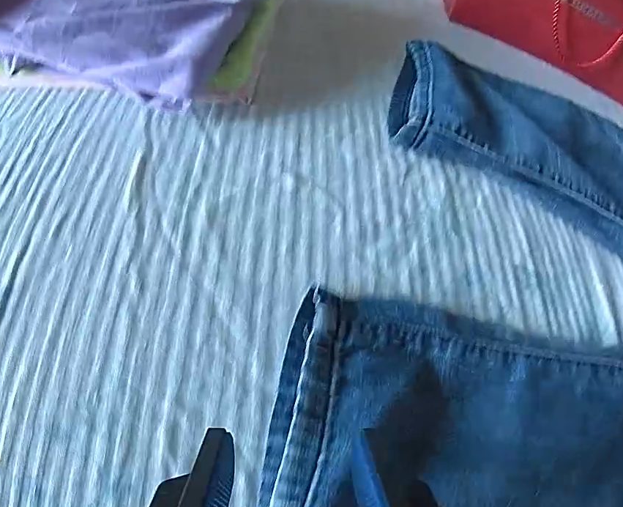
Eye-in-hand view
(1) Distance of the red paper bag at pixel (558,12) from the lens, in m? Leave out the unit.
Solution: 0.385
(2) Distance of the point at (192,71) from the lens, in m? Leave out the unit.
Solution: 0.241
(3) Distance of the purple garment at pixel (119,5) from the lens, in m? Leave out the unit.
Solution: 0.246
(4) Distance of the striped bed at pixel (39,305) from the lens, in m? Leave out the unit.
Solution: 0.178
